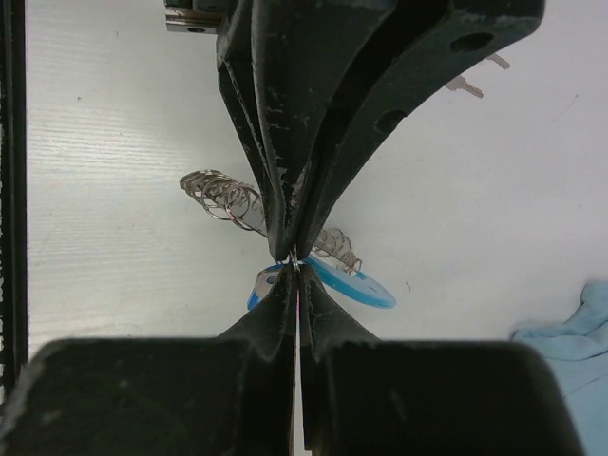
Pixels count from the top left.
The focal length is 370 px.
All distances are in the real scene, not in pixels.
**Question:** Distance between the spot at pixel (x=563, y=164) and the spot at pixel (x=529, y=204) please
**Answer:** ~7.2 cm

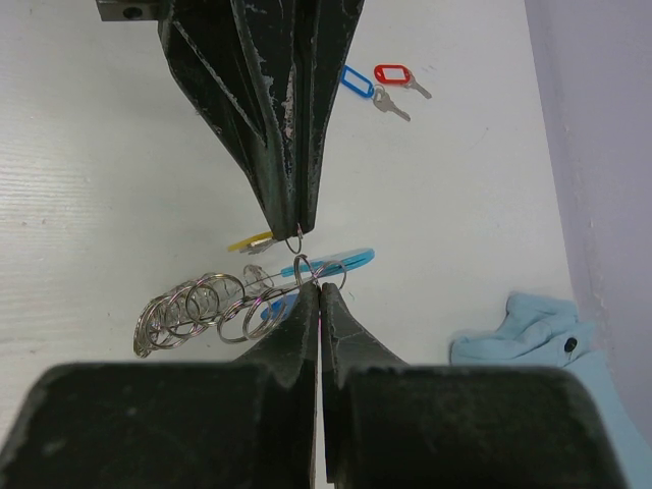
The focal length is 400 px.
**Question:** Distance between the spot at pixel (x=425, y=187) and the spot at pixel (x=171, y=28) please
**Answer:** ~35.4 cm

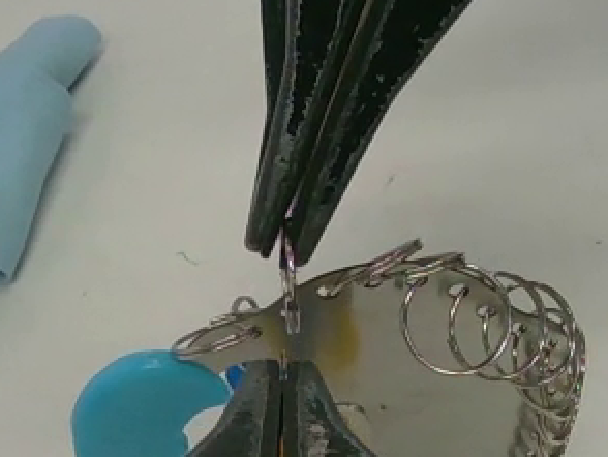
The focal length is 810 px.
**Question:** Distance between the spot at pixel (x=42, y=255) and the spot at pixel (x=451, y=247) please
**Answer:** ~23.0 cm

